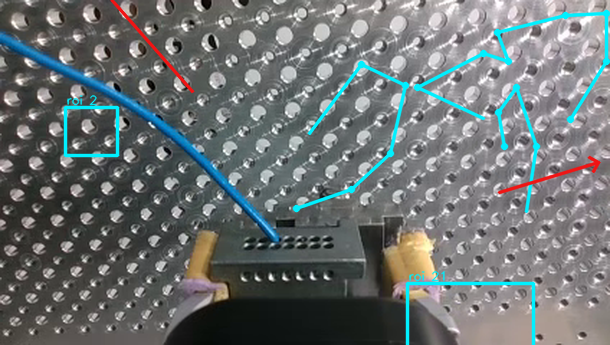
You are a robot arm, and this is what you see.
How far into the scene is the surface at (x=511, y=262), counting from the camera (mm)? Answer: 324
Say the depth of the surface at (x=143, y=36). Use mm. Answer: 269
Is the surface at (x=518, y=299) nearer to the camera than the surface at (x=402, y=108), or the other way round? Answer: surface at (x=402, y=108)
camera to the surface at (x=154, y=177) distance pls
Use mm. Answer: 312
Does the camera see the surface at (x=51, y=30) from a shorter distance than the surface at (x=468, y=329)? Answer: yes
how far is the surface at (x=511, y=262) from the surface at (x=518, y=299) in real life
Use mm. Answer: 36
